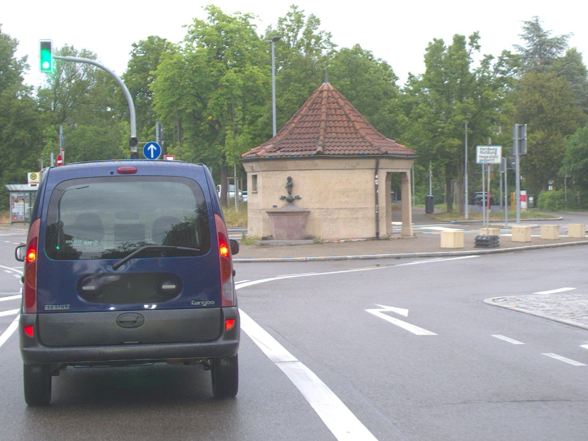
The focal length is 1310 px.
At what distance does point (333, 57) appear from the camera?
7306 centimetres

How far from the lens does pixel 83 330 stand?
894 cm

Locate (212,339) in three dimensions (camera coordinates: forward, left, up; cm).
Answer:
(919, 57, -83)

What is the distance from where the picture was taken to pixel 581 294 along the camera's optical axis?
22108 mm

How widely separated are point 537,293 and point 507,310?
12.3 ft

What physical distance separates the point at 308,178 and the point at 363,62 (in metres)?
32.6

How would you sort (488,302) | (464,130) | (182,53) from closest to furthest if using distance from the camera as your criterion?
(488,302)
(464,130)
(182,53)

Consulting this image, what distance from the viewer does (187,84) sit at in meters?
71.8

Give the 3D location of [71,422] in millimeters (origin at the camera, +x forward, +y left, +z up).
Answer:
(9172, 1558, -1404)

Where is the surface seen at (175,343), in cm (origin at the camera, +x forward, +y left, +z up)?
(912, 82, -85)

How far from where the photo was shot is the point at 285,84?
68167mm

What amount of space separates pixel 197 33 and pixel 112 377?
6481 cm

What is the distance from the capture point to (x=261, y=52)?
7289 cm

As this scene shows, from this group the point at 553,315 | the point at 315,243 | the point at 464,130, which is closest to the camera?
the point at 553,315

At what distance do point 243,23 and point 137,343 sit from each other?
211 ft

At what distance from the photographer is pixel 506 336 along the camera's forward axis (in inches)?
597

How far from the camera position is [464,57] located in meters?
66.8

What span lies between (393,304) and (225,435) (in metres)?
11.8

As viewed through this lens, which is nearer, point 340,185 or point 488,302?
point 488,302

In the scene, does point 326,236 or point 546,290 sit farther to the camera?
point 326,236

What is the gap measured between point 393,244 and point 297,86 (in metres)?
31.3

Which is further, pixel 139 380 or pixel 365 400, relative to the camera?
pixel 365 400

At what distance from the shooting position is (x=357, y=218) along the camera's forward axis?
1525 inches
